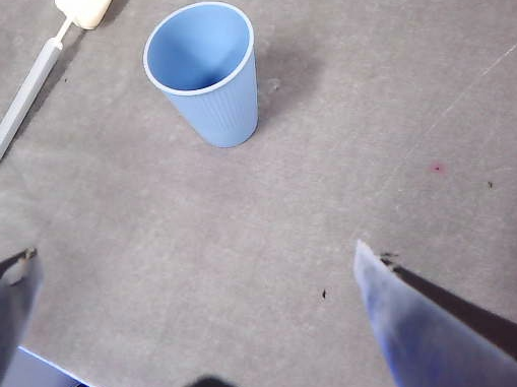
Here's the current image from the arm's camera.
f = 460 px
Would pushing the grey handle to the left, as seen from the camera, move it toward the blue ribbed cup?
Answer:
no
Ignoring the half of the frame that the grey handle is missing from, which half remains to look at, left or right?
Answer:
left
